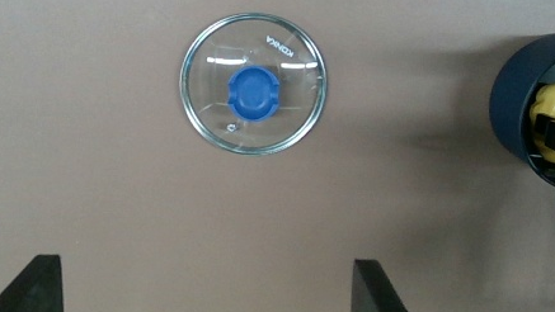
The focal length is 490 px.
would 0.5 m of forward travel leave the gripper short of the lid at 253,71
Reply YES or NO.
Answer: NO
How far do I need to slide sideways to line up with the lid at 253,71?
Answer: 0.025 m right
